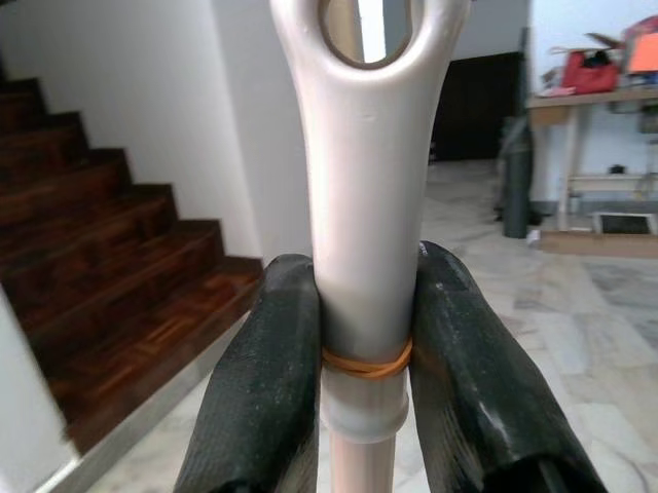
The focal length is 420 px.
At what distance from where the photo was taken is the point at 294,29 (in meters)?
0.061

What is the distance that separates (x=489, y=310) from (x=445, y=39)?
0.045m

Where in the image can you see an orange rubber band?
(368, 368)

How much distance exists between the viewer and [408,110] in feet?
0.206

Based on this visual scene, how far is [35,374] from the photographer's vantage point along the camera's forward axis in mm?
873

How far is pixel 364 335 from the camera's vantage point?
8.0 centimetres

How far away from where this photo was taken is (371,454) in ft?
0.347

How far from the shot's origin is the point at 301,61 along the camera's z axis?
2.48 inches

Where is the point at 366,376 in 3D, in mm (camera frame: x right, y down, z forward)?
(7, 27, 84)

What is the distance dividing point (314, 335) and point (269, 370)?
0.012m

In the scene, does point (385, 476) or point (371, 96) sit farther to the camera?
point (385, 476)

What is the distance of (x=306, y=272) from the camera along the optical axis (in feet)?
0.272

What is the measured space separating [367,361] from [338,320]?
1.1 centimetres

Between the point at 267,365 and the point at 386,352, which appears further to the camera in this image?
the point at 386,352

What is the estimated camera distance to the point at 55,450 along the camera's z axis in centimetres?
91.9

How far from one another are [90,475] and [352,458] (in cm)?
114.5

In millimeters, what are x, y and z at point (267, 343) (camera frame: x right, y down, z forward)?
(-10, 15, 65)

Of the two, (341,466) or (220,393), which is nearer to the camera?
(220,393)
